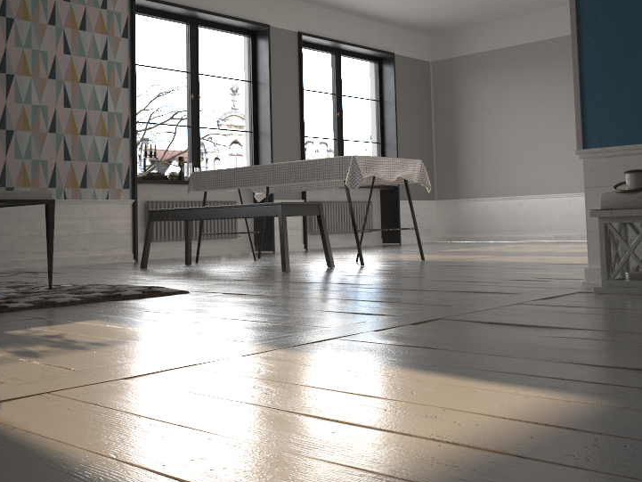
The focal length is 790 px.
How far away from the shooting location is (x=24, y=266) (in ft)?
22.8

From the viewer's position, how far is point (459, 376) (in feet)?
5.08

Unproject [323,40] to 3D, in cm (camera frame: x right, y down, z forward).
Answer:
(3, -249, 964)

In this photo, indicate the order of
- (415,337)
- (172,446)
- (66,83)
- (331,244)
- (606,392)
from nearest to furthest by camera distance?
(172,446)
(606,392)
(415,337)
(66,83)
(331,244)

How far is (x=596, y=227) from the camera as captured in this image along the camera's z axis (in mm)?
3395

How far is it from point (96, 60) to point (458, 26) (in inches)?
210

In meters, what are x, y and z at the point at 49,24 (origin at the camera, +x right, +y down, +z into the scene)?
(-2.45, -1.96, 7.10)

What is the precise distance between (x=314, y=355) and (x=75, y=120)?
604cm

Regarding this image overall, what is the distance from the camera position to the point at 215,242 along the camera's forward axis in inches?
347

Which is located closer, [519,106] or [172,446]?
[172,446]

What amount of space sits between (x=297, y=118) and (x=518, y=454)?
335 inches

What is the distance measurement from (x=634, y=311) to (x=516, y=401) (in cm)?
131

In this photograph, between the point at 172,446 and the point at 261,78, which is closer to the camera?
the point at 172,446

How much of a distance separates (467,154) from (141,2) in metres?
5.07

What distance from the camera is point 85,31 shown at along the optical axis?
289 inches

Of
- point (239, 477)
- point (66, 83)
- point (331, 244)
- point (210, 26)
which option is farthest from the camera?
point (331, 244)

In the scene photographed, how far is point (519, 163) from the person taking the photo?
10329mm

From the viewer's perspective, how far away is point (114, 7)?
24.8ft

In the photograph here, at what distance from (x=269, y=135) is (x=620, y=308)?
6789 millimetres

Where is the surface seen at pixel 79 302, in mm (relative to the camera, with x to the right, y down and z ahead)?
(-1002, 251, 3370)

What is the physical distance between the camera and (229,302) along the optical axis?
3212 mm

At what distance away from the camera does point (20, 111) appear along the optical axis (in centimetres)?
693

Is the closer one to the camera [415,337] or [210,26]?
[415,337]
